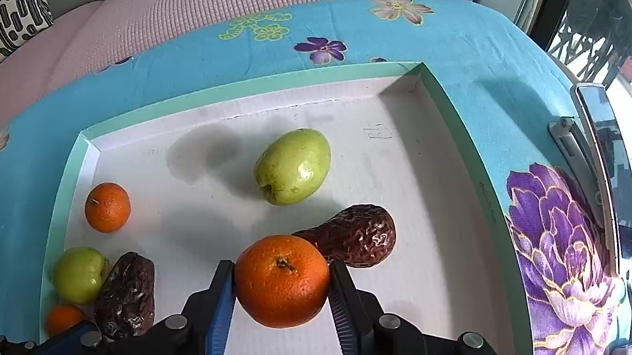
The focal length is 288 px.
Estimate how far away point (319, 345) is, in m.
0.139
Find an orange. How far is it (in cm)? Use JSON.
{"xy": [281, 280], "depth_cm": 10.2}
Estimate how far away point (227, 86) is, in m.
0.198
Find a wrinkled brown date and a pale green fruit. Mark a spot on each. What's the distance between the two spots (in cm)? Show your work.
Wrinkled brown date: at (355, 236), depth ≈ 13.1 cm
Pale green fruit: at (294, 167), depth ≈ 14.8 cm
Difference in the image plane ≈ 4.4 cm
Depth difference = 14.8 - 13.1 = 1.7 cm
Total distance = sqrt(difference in the image plane^2 + depth difference^2) = sqrt(4.4^2 + 1.7^2) = 4.7 cm
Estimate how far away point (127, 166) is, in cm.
21.3
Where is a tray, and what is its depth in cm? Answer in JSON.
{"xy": [65, 191], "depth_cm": 18.6}
